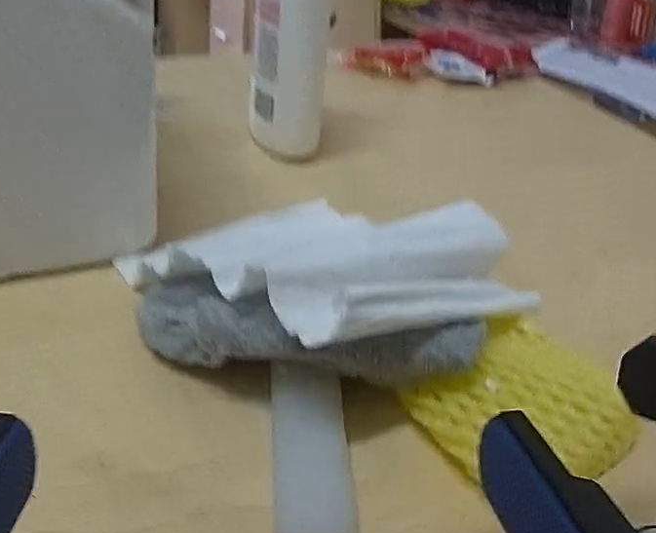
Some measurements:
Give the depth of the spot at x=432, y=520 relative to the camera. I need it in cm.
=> 16.3 cm
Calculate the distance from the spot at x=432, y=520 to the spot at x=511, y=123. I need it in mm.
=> 384 mm
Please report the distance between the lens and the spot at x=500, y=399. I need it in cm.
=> 18.1 cm
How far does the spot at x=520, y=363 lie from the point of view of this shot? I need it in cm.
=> 19.4 cm
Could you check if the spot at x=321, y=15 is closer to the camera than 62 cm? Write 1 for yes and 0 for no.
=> 1
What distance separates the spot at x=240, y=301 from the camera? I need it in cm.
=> 18.0 cm
